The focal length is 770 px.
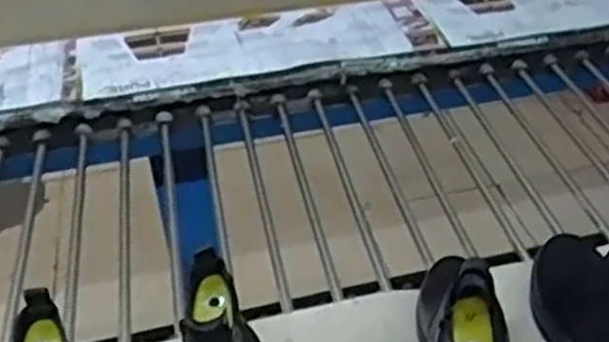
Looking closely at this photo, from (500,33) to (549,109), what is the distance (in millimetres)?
189

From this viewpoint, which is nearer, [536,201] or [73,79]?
[536,201]

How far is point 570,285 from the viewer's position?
0.780 metres

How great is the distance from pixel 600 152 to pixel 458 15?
1.284 ft

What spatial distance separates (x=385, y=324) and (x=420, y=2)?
0.723 m

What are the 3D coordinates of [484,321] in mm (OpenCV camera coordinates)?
(154, 129, 643)

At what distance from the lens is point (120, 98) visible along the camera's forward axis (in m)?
1.169

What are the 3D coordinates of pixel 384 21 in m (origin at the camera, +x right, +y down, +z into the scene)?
(0.137, -0.256, 1.303)

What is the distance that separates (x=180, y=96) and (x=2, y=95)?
26.2cm

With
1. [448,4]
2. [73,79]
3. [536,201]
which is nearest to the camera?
[536,201]

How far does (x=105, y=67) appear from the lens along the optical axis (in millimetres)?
1234

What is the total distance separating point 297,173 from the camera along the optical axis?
107.9 cm

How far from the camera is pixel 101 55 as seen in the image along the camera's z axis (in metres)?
1.265

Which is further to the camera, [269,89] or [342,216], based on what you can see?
[269,89]

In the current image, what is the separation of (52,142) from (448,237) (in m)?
0.585

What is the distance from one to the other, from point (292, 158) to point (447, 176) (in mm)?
222

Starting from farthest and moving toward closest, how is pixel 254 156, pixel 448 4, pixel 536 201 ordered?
1. pixel 448 4
2. pixel 254 156
3. pixel 536 201

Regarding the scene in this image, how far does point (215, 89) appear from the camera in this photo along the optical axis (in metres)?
1.169

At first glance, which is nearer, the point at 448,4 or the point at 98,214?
the point at 98,214

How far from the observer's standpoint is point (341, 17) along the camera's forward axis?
4.387 feet

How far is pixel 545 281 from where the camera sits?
80.2cm

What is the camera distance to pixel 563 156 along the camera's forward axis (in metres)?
1.041

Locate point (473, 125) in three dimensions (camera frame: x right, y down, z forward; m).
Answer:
(0.246, -0.067, 1.096)
